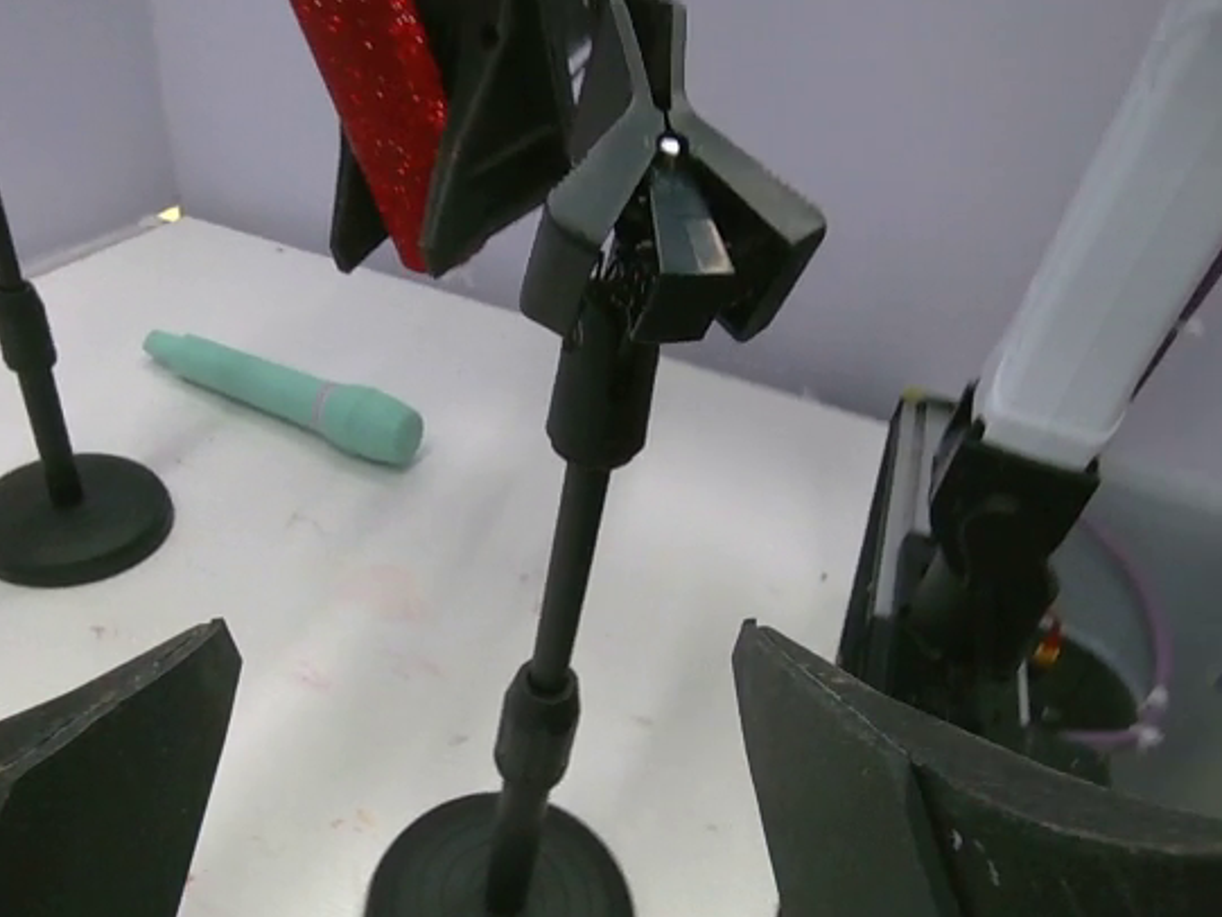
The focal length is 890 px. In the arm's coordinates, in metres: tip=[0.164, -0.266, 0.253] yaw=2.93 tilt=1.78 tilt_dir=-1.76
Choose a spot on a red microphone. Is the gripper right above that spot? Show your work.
Red microphone: pixel (367, 37)
Spot straight below the gripper: below the image
Error right in the image ~ -0.051 m
Error up in the image ~ 0.222 m
Image right, in the arm's axes = (cos(yaw), sin(yaw)) = (cos(2.93), sin(2.93)) = (-0.978, 0.210)
Image up, in the arm's axes = (-sin(yaw), cos(yaw)) = (-0.210, -0.978)
Move = error right * image right + error up * image up = -0.051 * (-0.978, 0.210) + 0.222 * (-0.210, -0.978) = (0.003, -0.228) m
Goal = tip + move = (0.164, -0.266) + (0.003, -0.228) = (0.167, -0.494) m
Length of the move = sqrt(0.003**2 + (-0.228)**2) = 0.228 m
Lined up (within 0.02 m)? 0.228 >= 0.02, so no
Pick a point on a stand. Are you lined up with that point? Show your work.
Stand: pixel (71, 518)
Spot straight below the gripper: below the image
Error right in the image ~ -0.230 m
Error up in the image ~ 0.293 m
Image right, in the arm's axes = (cos(yaw), sin(yaw)) = (cos(2.93), sin(2.93)) = (-0.978, 0.210)
Image up, in the arm's axes = (-sin(yaw), cos(yaw)) = (-0.210, -0.978)
Move = error right * image right + error up * image up = -0.230 * (-0.978, 0.210) + 0.293 * (-0.210, -0.978) = (0.163, -0.335) m
Goal = tip + move = (0.164, -0.266) + (0.163, -0.335) = (0.327, -0.601) m
Length of the move = sqrt(0.163**2 + (-0.335)**2) = 0.373 m
Lined up (within 0.02 m)? 0.373 >= 0.02, so no
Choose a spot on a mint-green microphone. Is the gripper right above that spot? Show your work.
Mint-green microphone: pixel (362, 421)
Spot straight below the gripper: below the image
Error right in the image ~ -0.079 m
Error up in the image ~ 0.392 m
Image right, in the arm's axes = (cos(yaw), sin(yaw)) = (cos(2.93), sin(2.93)) = (-0.978, 0.210)
Image up, in the arm's axes = (-sin(yaw), cos(yaw)) = (-0.210, -0.978)
Move = error right * image right + error up * image up = -0.079 * (-0.978, 0.210) + 0.392 * (-0.210, -0.978) = (-0.005, -0.400) m
Goal = tip + move = (0.164, -0.266) + (-0.005, -0.400) = (0.159, -0.666) m
Length of the move = sqrt((-0.005)**2 + (-0.400)**2) = 0.400 m
Lined up (within 0.02 m)? 0.400 >= 0.02, so no
